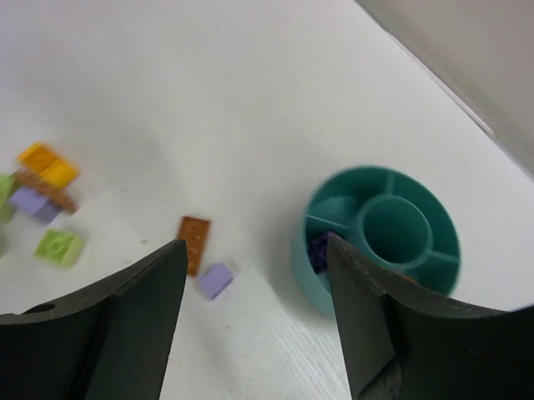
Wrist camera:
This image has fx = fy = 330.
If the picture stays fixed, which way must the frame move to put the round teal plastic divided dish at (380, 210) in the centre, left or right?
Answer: right
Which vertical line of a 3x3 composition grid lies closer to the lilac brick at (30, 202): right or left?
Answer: left
